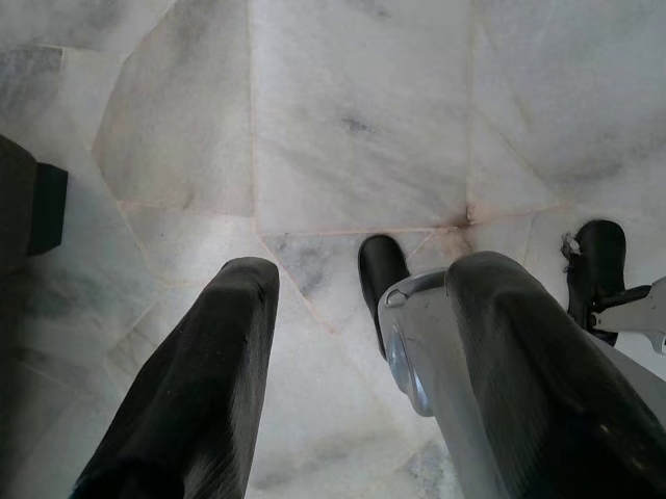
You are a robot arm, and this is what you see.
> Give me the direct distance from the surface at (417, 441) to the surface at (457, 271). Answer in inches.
Around 25.5 in.
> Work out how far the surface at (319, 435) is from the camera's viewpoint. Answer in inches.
The surface at (319, 435) sits about 26.7 in away.
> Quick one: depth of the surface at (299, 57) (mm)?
Roughly 620 mm from the viewpoint.
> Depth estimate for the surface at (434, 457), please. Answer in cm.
The depth is 66.1 cm.
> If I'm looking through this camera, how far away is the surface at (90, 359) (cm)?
Roughly 71.2 cm.
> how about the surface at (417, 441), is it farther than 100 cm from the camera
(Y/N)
N.
